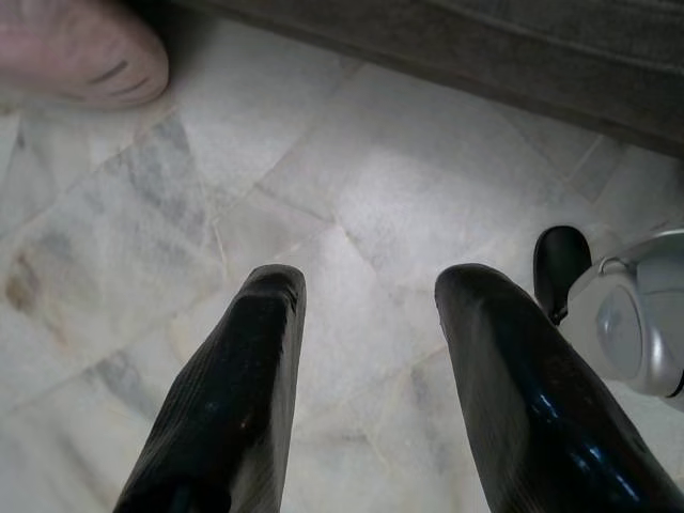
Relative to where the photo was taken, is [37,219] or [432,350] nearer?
[432,350]

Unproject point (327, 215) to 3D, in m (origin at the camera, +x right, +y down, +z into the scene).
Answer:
(-0.029, -0.058, 0.654)

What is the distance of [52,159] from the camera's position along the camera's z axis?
0.816m

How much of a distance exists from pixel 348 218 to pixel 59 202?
1.890ft

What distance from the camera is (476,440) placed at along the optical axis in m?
0.081

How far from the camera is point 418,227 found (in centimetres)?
61.9

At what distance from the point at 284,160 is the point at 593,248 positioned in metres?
0.453

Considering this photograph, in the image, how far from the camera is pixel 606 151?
555mm

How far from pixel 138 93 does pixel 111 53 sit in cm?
11.8

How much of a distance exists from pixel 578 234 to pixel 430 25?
38.0cm

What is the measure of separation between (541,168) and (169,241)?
23.32 inches

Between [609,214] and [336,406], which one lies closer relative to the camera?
[609,214]

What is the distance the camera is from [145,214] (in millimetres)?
743

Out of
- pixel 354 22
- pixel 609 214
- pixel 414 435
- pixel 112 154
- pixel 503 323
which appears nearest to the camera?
pixel 503 323

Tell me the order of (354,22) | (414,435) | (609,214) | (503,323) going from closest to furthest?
(503,323), (354,22), (609,214), (414,435)

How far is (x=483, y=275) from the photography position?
0.291 feet

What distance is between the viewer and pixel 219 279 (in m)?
0.707

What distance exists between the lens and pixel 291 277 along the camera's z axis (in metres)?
0.090

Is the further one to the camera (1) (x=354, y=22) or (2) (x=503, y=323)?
(1) (x=354, y=22)

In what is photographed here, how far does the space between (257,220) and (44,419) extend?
2.078 feet

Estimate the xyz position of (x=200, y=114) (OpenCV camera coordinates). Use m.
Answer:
(-0.239, -0.226, 0.698)

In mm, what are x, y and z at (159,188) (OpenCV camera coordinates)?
(-320, -111, 732)

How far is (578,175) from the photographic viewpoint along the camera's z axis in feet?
1.853
